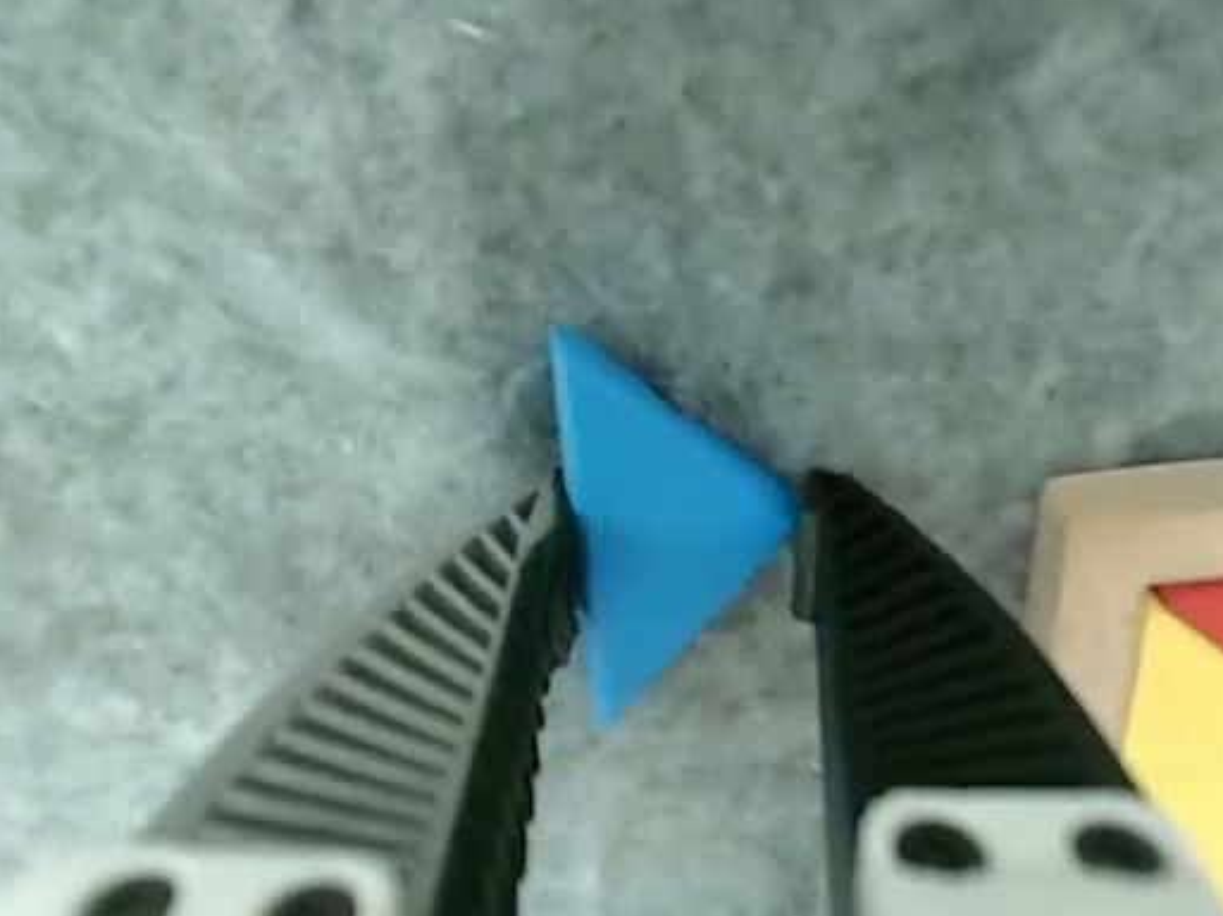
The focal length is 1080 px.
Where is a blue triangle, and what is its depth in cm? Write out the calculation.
Position in the image: (683, 516)
Edges: (579, 526), (792, 501)
Size in the image = sqrt((792 - 579)**2 + (526 - 501)**2) = 214 px
Physical size ~ 2.2 cm
Depth = focal length * physical size / size in the image = 1080 * 2.2 / 214 = 11.1 cm
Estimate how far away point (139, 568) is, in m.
0.11
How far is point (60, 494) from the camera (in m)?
0.11
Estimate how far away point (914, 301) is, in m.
0.11
